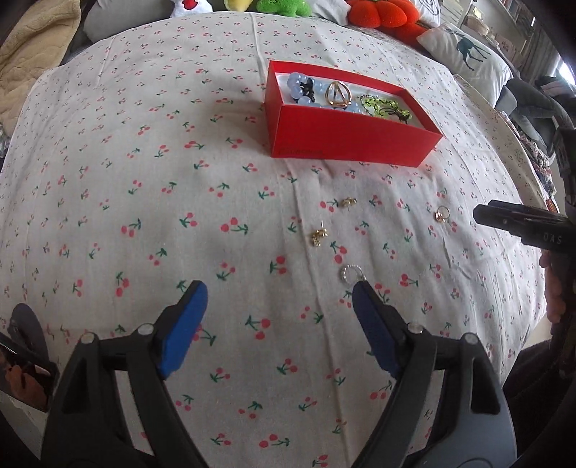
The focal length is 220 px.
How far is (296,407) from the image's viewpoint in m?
0.101

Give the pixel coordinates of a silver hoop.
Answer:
(350, 272)

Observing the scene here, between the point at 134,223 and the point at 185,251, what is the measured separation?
4.9 cm

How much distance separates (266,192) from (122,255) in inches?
4.69

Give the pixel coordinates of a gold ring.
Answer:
(441, 215)

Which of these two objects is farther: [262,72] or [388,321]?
[262,72]

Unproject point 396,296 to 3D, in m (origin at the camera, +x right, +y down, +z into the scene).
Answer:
(0.090, 0.053, 0.145)

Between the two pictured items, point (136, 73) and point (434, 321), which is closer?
point (434, 321)

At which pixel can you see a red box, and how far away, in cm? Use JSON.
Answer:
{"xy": [345, 138], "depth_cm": 17.7}

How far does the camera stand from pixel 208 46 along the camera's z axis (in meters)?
0.269

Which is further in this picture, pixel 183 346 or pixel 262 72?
pixel 262 72

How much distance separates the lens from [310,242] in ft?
0.514

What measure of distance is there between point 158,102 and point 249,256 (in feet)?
0.694

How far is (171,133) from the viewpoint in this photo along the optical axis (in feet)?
0.589

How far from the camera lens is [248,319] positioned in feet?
0.413

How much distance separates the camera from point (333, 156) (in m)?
0.196

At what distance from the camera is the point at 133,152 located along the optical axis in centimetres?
16.4

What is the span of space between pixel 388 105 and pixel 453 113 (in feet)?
1.043

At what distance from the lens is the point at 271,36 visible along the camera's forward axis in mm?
297

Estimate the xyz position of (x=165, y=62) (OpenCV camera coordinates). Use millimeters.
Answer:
(-175, -255, 240)
